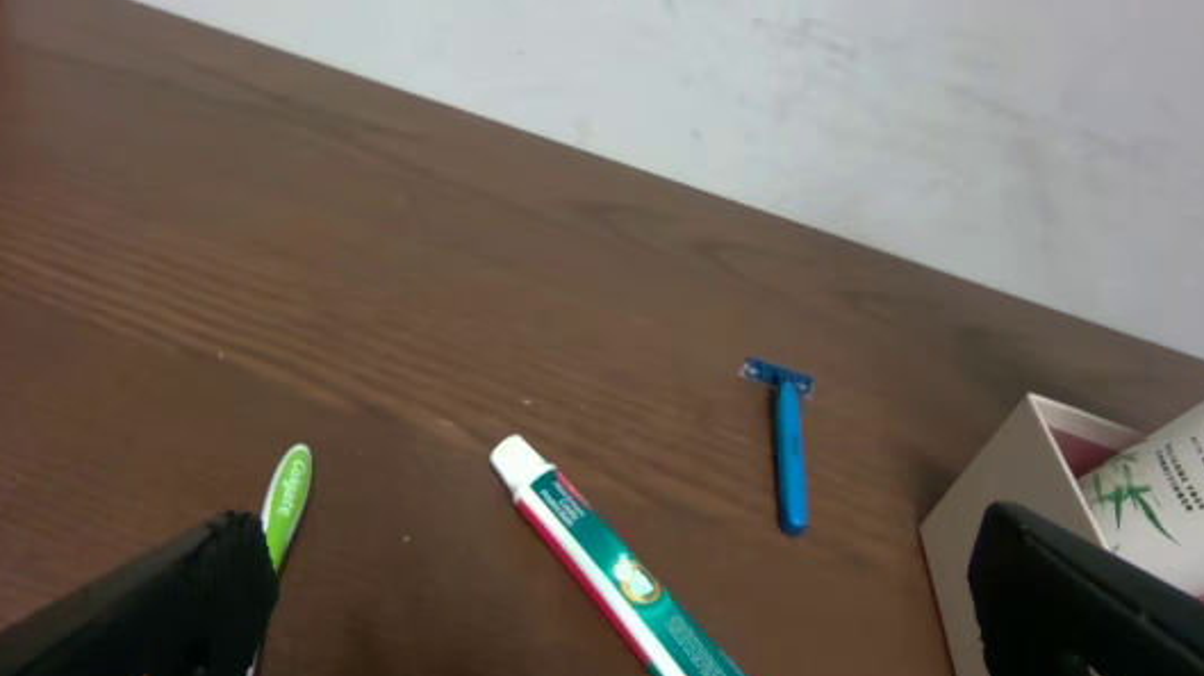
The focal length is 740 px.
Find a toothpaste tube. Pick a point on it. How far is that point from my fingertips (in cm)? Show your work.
Where the fingertips would meet: pixel (597, 546), depth ~ 9.5 cm
Toothpaste tube: pixel (672, 645), depth ~ 25.2 cm
Forward = object depth - fingertip depth = 25.2 - 9.5 = 15.7 cm
Right of the fingertips ~ 2.4 cm
Down from the fingertips ~ 9.0 cm
Distance = sqrt(forward**2 + right**2 + down**2) = sqrt(15.7**2 + 2.4**2 + 9.0**2) = 18.3 cm
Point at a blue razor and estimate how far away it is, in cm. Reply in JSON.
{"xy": [793, 383], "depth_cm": 40.3}
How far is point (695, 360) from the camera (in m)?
0.418
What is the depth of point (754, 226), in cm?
59.1
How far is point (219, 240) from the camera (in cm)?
38.1
